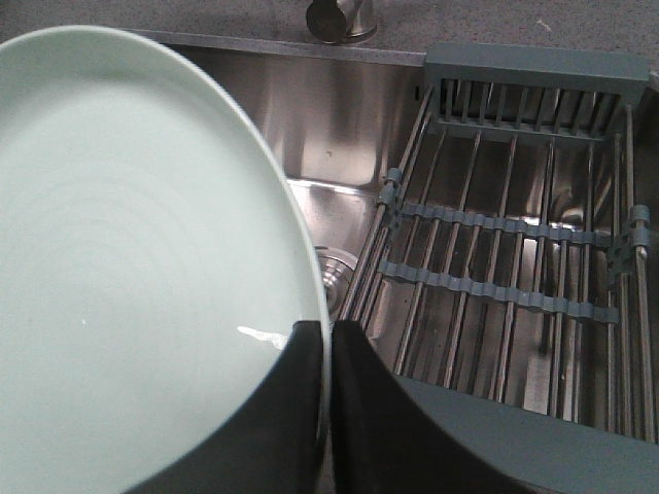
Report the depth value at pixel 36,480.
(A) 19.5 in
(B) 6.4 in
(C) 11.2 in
(B) 6.4 in
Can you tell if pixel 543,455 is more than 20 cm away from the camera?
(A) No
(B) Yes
(B) Yes
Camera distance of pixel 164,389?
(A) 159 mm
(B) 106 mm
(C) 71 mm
(A) 159 mm
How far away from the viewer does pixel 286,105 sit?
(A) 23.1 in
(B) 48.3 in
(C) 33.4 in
(A) 23.1 in
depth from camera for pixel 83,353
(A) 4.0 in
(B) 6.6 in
(B) 6.6 in
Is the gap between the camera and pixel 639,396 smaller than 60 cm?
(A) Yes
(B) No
(A) Yes
